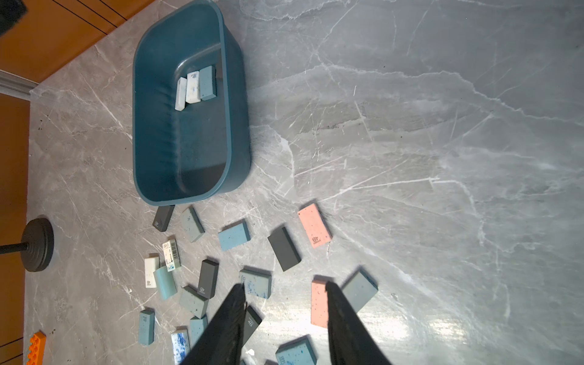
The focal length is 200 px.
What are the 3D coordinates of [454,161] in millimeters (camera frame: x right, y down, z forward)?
(171, -15, 207)

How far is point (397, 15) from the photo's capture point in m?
0.237

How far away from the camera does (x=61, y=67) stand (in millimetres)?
560

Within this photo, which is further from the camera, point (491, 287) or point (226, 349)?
point (491, 287)

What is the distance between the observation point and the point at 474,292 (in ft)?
0.635

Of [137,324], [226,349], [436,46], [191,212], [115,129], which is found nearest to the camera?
[226,349]

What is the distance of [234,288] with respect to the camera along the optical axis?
0.292 ft

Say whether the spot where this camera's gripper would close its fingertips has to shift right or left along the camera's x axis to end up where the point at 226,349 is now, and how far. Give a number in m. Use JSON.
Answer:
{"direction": "left", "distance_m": 0.020}

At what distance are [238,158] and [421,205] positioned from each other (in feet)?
0.682

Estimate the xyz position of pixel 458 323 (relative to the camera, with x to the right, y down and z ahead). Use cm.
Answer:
(16.6, 13.0, 19.6)

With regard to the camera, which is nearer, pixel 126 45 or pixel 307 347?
pixel 307 347

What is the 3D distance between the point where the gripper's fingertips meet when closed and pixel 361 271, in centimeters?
16.2

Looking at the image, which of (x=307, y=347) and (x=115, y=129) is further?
(x=115, y=129)

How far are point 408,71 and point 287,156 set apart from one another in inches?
6.49

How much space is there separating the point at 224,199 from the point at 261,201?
0.063 meters

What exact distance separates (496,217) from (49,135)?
0.865 metres

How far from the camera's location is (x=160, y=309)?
1.101 feet

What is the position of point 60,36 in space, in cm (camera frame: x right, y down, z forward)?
(-52.7, -31.0, 47.8)

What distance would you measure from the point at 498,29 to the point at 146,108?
43.5 centimetres

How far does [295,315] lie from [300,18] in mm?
367

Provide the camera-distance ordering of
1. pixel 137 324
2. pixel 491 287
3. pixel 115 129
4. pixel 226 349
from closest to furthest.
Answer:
1. pixel 226 349
2. pixel 491 287
3. pixel 137 324
4. pixel 115 129

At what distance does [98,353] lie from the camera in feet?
1.256

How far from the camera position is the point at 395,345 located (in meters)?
0.213

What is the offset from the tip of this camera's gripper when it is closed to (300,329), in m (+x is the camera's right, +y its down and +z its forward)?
(0.018, 0.123, 0.155)

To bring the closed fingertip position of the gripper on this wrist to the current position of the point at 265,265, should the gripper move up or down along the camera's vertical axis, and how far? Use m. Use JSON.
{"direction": "down", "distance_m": 0.058}

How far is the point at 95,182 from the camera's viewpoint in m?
0.427

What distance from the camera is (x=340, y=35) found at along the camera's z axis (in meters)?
0.260
